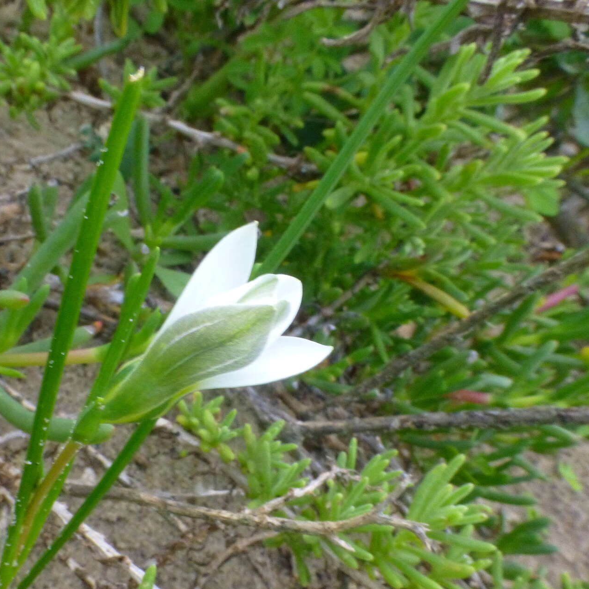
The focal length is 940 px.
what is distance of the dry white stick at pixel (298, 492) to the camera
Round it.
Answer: 16 centimeters.
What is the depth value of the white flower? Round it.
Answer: 10 centimeters.
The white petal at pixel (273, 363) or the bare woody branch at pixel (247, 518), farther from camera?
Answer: The bare woody branch.
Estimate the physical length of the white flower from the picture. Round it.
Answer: 3 centimeters.
